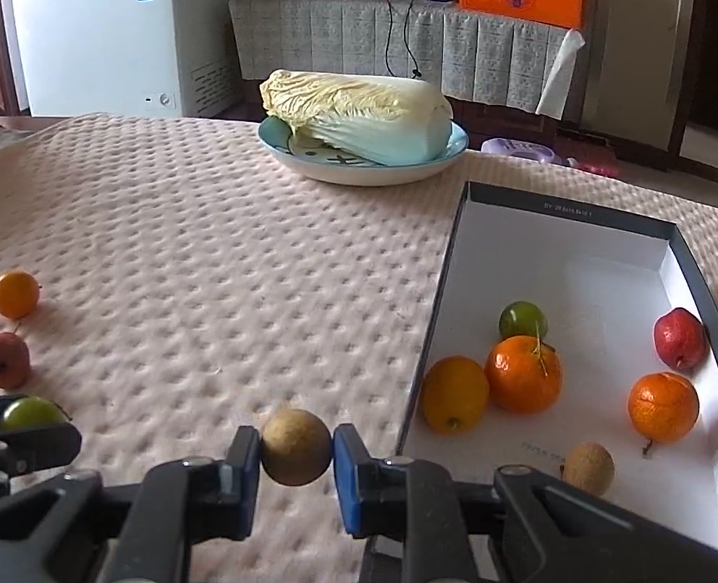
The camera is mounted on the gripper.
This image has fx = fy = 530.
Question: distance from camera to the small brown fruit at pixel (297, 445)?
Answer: Approximately 12.5 centimeters.

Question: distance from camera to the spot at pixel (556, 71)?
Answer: Approximately 152.2 centimeters.

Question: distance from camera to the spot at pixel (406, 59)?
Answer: Approximately 167.4 centimeters.

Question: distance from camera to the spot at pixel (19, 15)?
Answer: Approximately 165.8 centimeters.

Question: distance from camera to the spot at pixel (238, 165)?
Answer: Approximately 50.6 centimeters.

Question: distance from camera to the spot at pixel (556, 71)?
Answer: Approximately 152.1 centimeters.

